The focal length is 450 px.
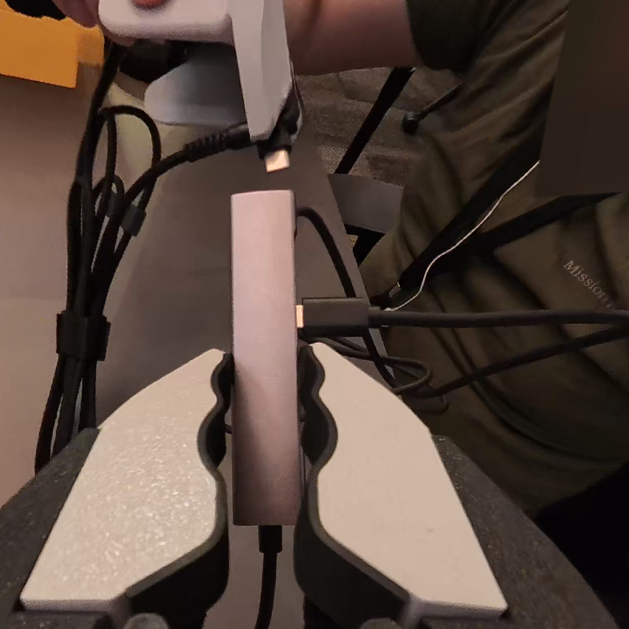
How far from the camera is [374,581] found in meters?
0.061

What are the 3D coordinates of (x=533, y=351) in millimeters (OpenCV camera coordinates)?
(176, 37, 392)

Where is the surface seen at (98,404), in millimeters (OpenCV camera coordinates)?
(-132, 57, 255)

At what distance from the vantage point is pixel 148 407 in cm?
9.5

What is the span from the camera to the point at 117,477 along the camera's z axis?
0.075 metres

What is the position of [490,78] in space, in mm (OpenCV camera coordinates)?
(144, -191, 440)

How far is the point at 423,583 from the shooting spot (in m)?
0.062

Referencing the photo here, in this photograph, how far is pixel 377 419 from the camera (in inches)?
3.86

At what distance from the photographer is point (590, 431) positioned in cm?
41.2

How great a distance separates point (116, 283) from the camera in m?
0.301

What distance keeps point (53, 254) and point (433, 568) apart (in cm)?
30.7

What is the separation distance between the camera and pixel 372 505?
7.5 cm

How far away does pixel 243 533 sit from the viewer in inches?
10.09
